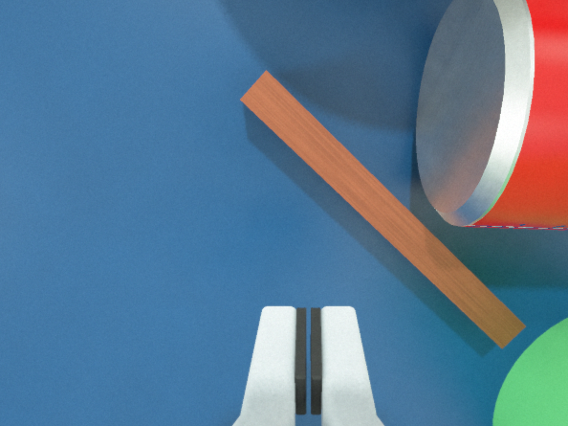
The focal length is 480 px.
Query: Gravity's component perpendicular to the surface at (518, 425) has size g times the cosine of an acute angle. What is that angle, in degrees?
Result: around 89°
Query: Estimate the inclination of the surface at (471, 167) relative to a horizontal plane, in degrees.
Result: around 90°
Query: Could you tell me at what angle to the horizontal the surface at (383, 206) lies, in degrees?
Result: around 0°
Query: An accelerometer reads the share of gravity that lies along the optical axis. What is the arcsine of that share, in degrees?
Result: around 78°
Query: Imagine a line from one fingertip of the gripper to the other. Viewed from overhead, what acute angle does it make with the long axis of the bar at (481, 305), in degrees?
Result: around 44°
